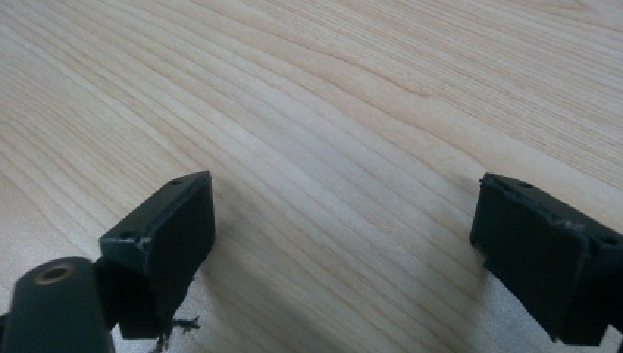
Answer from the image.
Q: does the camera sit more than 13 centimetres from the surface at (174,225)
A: No
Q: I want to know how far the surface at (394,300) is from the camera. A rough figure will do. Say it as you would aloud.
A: Ten centimetres
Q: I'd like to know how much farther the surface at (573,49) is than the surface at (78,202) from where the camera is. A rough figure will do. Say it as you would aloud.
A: Two centimetres
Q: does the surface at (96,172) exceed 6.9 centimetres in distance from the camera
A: Yes
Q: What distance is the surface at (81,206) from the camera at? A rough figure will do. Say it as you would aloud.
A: Twelve centimetres
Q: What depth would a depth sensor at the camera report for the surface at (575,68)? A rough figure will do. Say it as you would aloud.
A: Thirteen centimetres
